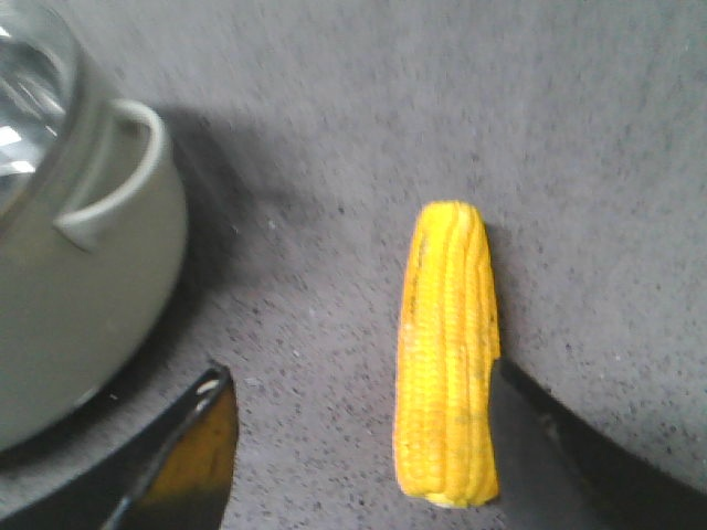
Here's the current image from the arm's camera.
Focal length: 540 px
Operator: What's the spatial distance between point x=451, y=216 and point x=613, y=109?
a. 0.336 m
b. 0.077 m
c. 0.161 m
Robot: c
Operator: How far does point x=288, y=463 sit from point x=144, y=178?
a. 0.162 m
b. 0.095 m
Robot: a
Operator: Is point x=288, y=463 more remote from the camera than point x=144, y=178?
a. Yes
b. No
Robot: a
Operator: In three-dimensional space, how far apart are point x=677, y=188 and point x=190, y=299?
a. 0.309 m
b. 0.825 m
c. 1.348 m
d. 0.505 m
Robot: a
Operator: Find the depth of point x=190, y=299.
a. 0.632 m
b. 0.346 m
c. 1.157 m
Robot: b
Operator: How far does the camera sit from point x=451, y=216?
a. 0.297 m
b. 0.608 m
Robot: a
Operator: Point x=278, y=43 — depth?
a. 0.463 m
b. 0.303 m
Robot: a
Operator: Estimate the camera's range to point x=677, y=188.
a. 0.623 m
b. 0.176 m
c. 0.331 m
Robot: c
